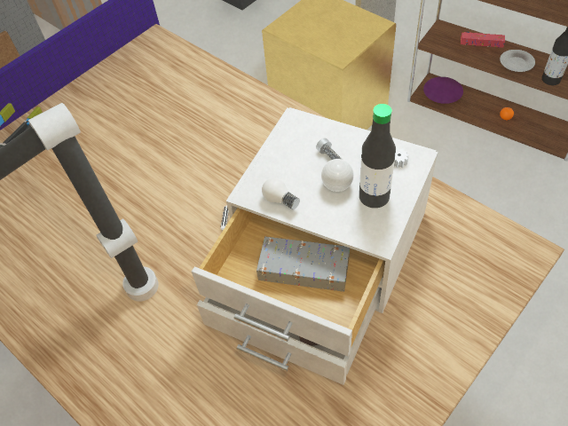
Input: How far back from the lens is the ball @ column 337, row 175? In millimetres, please.
Output: About 1133 mm from the camera.
Input: Depth estimate for the point at column 36, row 392, please. In millimetres, please.
Output: 2188 mm, roughly.
Input: Can you see whether the bottle @ column 377, row 160 or the point at column 140, row 273 is farther from the camera?
Output: The point at column 140, row 273 is more distant.
Input: depth from camera for the box @ column 303, row 264
In millimetres, please.
Output: 1158 mm.
Input: Tell me the distance from the viewpoint to the point at column 497, row 382. In millimetres, please.
Output: The camera is 2104 mm from the point at column 497, row 382.
Input: i need the depth for the gear @ column 400, row 158
In millimetres, please.
Output: Around 1196 mm.
